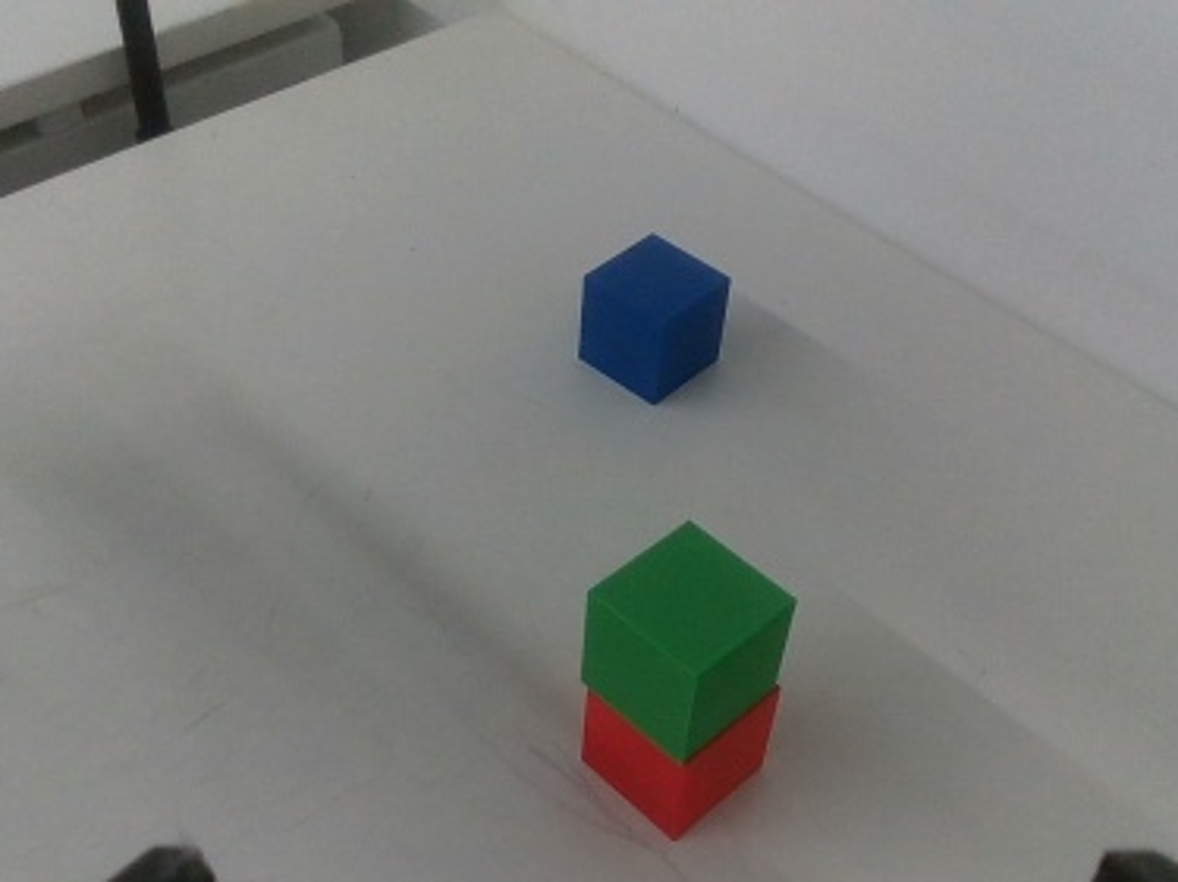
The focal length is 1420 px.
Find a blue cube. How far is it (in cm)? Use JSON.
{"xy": [654, 321], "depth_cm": 65.3}
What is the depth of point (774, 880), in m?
0.522
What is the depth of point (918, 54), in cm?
74.0
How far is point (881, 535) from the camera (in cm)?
63.0
